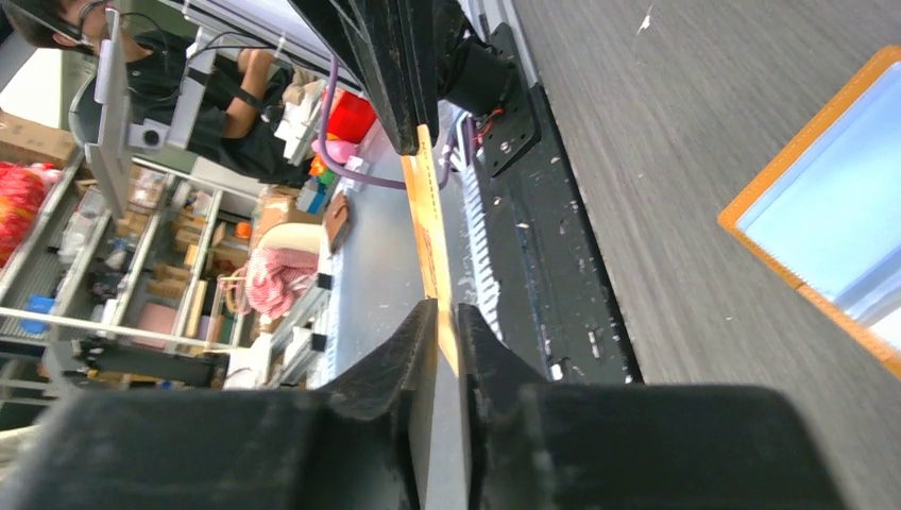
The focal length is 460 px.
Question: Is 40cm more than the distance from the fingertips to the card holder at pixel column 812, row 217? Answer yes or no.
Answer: Yes

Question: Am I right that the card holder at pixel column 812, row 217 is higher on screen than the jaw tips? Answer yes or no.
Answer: Yes

